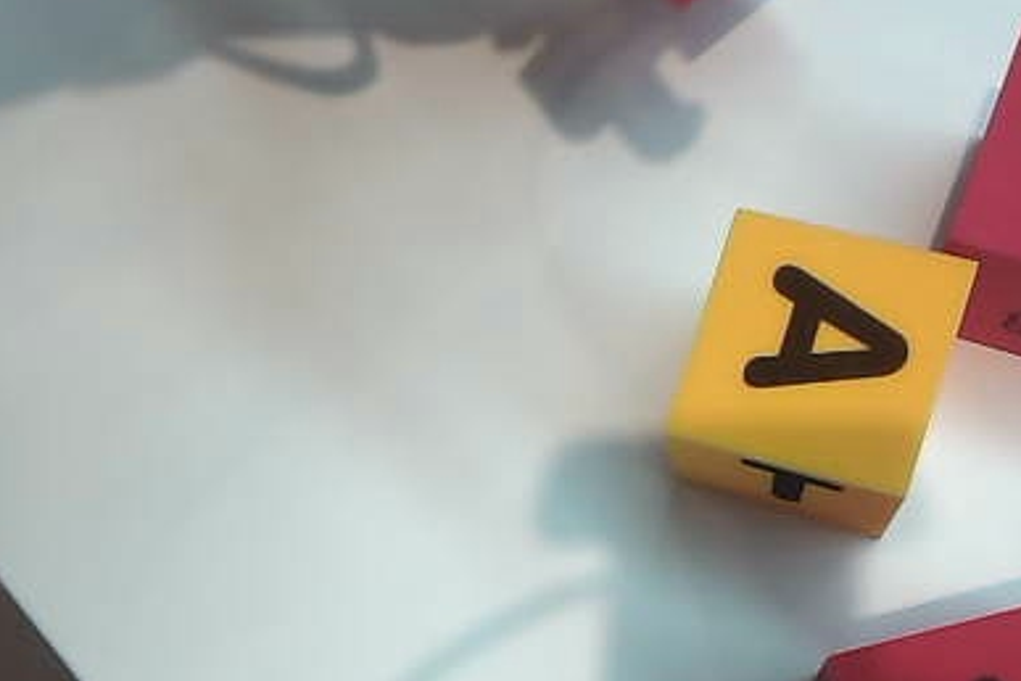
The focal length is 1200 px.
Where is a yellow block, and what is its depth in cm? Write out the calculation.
Position in the image: (813, 376)
Endpoints: (699, 329), (933, 402)
Span in the image = √((933 - 699)² + (402 - 329)²) = 245 px
Physical span ≈ 4.8 cm
Distance from the camera = focal length · physical span / span in the image = 1200 · 4.8 / 245 = 23.5 cm
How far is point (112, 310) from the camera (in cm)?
32.9
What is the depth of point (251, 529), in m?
0.310
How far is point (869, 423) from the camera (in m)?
0.237
